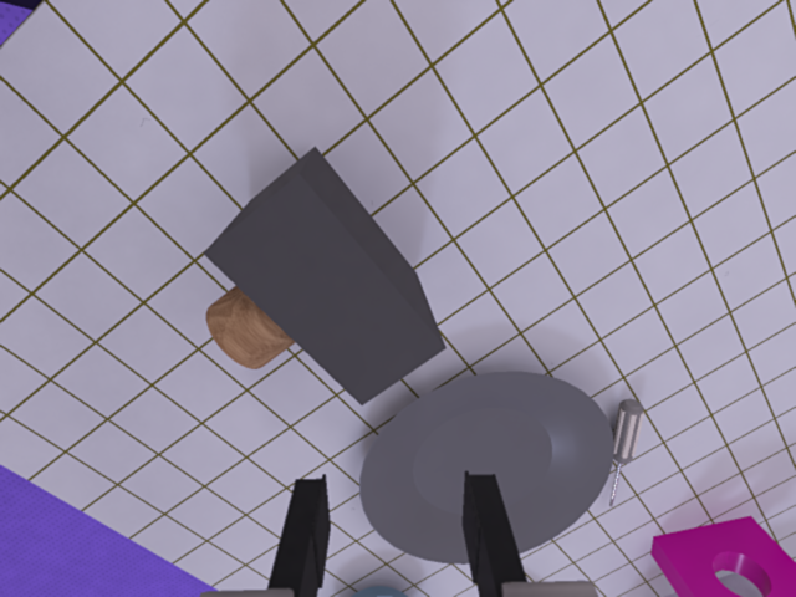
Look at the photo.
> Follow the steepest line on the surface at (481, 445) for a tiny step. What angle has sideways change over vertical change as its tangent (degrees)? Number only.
90
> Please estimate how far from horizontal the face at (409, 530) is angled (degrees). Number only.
20
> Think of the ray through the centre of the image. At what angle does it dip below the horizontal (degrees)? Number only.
64
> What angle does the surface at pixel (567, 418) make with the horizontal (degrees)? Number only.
20
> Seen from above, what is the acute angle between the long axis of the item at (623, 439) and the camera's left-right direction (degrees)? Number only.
87
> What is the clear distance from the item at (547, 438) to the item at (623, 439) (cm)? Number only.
0.9
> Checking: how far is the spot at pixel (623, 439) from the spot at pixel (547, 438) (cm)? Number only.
6.1
